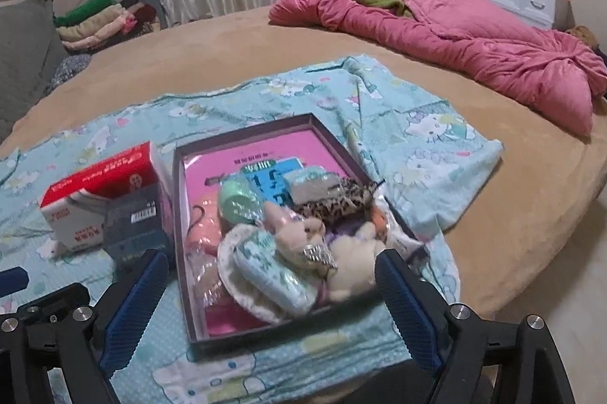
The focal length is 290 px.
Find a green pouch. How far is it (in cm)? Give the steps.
Position in the image: (240, 201)
Opposite edges: (218, 199), (264, 199)
Apparent size = 264 - 218 = 46 px
Physical size ≈ 4.9 cm
Distance = focal length * physical size / apparent size = 290 * 4.9 / 46 = 30.9 cm
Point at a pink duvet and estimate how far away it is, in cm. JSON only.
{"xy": [468, 48], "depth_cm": 55.4}
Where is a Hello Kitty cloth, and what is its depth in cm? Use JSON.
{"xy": [421, 152], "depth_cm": 38.0}
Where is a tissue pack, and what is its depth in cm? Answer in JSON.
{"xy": [275, 270], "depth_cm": 21.9}
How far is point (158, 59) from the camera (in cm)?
99.1
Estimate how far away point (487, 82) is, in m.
0.529
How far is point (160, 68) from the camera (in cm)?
88.7
